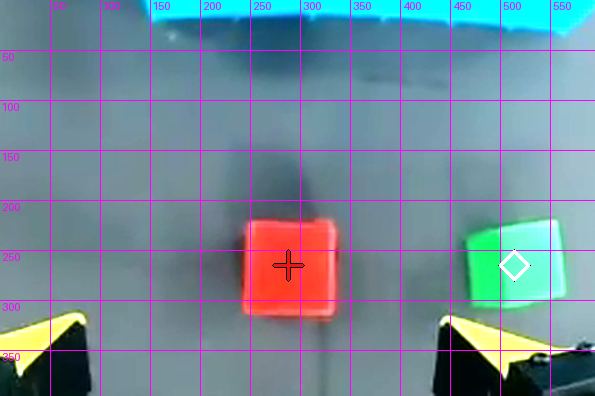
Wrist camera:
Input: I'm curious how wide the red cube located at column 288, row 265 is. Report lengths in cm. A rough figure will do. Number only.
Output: 3
